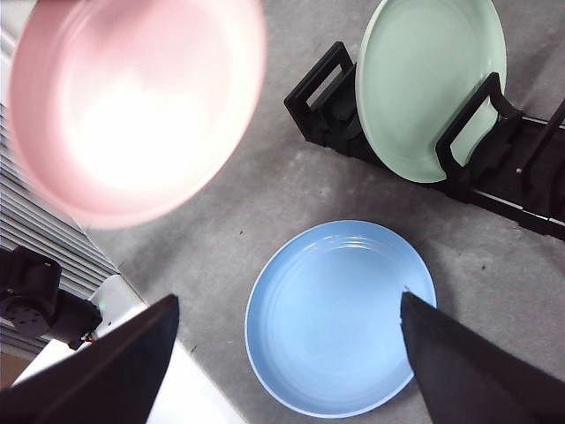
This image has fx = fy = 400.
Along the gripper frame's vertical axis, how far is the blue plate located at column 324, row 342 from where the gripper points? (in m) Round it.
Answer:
Go 0.19 m down.
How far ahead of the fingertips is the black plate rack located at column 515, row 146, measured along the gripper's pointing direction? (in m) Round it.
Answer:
0.31 m ahead.
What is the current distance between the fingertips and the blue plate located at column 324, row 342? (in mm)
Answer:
About 295 mm.
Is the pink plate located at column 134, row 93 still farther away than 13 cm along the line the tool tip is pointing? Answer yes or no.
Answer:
Yes
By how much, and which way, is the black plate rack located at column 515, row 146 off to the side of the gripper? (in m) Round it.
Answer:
Around 0.24 m to the right.
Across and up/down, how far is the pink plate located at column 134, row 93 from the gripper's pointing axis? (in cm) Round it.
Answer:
It's 12 cm to the left and 5 cm up.
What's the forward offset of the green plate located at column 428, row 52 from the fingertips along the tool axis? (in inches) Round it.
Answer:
13 in more.
